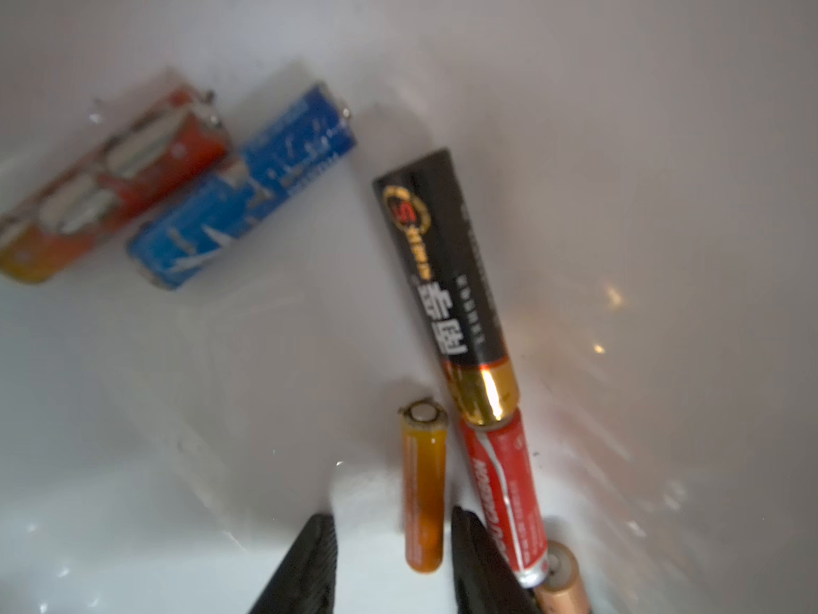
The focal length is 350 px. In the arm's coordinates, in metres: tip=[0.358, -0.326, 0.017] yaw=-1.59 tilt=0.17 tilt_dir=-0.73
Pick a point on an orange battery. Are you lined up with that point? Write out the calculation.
Orange battery: at (424, 487)
Spot straight below the gripper: (395, 528)
Gap right in the picture: about 0.007 m
Gap up in the picture: about 0.015 m
Picture right, in the arm's axes = (cos(yaw), sin(yaw)) = (cos(-1.59), sin(-1.59)) = (-0.019, -1.000)
Picture up, in the arm's axes = (-sin(yaw), cos(yaw)) = (1.000, -0.019)
Move = gap right * picture right + gap up * picture up = 0.007 * (-0.019, -1.000) + 0.015 * (1.000, -0.019) = (0.015, -0.007) m
New position = tip + move = (0.358, -0.326) + (0.015, -0.007) = (0.373, -0.333) m
Distance to move = sqrt(0.015^2 + (-0.007)^2) = 0.017 m
Lined up (within 0.02 m)? 0.017 < 0.02, so yes
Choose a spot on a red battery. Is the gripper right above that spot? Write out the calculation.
Red battery: at (503, 493)
Spot straight below the gripper: (395, 528)
Gap right in the picture: about 0.025 m
Gap up in the picture: about 0.015 m
Picture right, in the arm's axes = (cos(yaw), sin(yaw)) = (cos(-1.59), sin(-1.59)) = (-0.019, -1.000)
Picture up, in the arm's axes = (-sin(yaw), cos(yaw)) = (1.000, -0.019)
Move = gap right * picture right + gap up * picture up = 0.025 * (-0.019, -1.000) + 0.015 * (1.000, -0.019) = (0.015, -0.025) m
New position = tip + move = (0.358, -0.326) + (0.015, -0.025) = (0.373, -0.351) m
Distance to move = sqrt(0.015^2 + (-0.025)^2) = 0.029 m
Lined up (within 0.02 m)? 0.029 >= 0.02, so no
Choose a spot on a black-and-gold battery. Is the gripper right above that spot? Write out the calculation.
Black-and-gold battery: at (447, 284)
Spot straight below the gripper: (395, 528)
Gap right in the picture: about 0.009 m
Gap up in the picture: about 0.064 m
Picture right, in the arm's axes = (cos(yaw), sin(yaw)) = (cos(-1.59), sin(-1.59)) = (-0.019, -1.000)
Picture up, in the arm's axes = (-sin(yaw), cos(yaw)) = (1.000, -0.019)
Move = gap right * picture right + gap up * picture up = 0.009 * (-0.019, -1.000) + 0.064 * (1.000, -0.019) = (0.064, -0.010) m
New position = tip + move = (0.358, -0.326) + (0.064, -0.010) = (0.422, -0.336) m
Distance to move = sqrt(0.064^2 + (-0.010)^2) = 0.065 m
Lined up (within 0.02 m)? 0.065 >= 0.02, so no
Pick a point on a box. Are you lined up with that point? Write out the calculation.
Box: at (662, 219)
Spot straight below the gripper: (395, 528)
Gap right in the picture: about 0.056 m
Gap up in the picture: about 0.074 m
Picture right, in the arm's axes = (cos(yaw), sin(yaw)) = (cos(-1.59), sin(-1.59)) = (-0.019, -1.000)
Picture up, in the arm's axes = (-sin(yaw), cos(yaw)) = (1.000, -0.019)
Move = gap right * picture right + gap up * picture up = 0.056 * (-0.019, -1.000) + 0.074 * (1.000, -0.019) = (0.073, -0.057) m
New position = tip + move = (0.358, -0.326) + (0.073, -0.057) = (0.431, -0.383) m
Distance to move = sqrt(0.073^2 + (-0.057)^2) = 0.093 m
Lined up (within 0.02 m)? 0.093 >= 0.02, so no
